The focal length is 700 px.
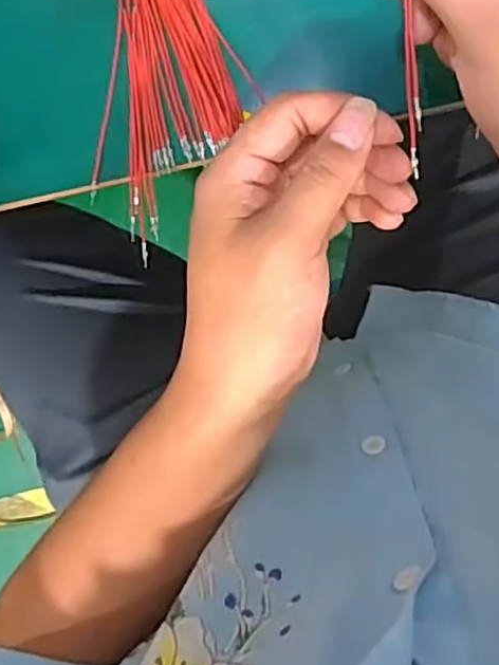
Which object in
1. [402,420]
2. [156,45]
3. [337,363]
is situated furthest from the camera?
[337,363]

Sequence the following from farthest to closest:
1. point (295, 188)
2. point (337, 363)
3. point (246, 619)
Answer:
point (337, 363), point (246, 619), point (295, 188)

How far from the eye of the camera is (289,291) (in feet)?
0.820

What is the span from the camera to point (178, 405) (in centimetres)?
28.2

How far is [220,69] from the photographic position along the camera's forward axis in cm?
32.4

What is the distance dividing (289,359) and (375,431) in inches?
4.88

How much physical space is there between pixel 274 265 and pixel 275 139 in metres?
0.055

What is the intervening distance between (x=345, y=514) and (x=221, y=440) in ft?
0.266

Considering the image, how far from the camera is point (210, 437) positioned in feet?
0.903

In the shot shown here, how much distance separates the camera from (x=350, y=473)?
1.135ft

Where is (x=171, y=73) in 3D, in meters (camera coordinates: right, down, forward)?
(-0.037, -0.124, 0.327)

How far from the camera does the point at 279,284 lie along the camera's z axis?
249mm

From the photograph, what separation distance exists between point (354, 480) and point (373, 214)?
0.128 meters

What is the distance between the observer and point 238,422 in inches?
10.81

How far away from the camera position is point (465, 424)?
350 mm

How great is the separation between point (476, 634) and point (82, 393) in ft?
1.278

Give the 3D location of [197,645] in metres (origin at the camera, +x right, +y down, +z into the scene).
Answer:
(-0.019, 0.115, 0.277)

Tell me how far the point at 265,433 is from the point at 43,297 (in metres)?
0.330

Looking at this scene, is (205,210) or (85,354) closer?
(205,210)

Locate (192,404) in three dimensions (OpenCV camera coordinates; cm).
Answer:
(-2.1, 2.7, 27.5)

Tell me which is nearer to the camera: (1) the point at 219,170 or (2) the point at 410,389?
(1) the point at 219,170

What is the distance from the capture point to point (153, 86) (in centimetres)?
32.9

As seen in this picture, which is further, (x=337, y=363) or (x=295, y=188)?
(x=337, y=363)
